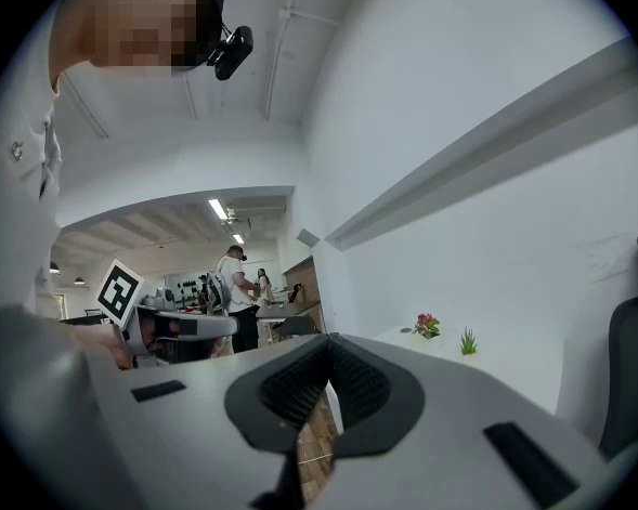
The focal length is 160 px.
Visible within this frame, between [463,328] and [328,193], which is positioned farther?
[328,193]

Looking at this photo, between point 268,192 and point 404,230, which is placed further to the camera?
point 268,192

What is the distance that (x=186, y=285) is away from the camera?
4916 millimetres

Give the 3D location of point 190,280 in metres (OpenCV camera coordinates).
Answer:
(-4.566, 0.909, 4.976)

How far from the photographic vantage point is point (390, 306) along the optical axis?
40.67 inches

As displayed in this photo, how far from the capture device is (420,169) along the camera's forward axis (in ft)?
1.734

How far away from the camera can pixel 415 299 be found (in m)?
0.817

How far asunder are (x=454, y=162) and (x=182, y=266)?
7164mm

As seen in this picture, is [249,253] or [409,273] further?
[249,253]

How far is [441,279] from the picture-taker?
647 millimetres

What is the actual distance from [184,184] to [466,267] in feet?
7.546

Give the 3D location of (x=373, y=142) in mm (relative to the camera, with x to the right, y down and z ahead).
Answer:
(267, -572, 705)

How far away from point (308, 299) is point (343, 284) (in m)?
2.305

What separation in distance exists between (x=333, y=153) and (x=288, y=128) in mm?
1206

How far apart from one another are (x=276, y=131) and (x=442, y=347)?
2.497 meters

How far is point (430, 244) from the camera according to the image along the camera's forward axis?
681 millimetres

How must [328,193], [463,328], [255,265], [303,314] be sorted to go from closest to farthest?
1. [463,328]
2. [328,193]
3. [303,314]
4. [255,265]

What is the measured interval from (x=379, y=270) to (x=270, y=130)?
6.718ft

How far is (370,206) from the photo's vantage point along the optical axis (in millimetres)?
883

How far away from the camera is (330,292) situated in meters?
1.541

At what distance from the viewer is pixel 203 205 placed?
12.252ft

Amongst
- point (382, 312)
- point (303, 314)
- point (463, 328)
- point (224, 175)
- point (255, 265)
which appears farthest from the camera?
point (255, 265)

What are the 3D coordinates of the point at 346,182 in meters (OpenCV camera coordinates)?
(0.177, -0.484, 1.025)
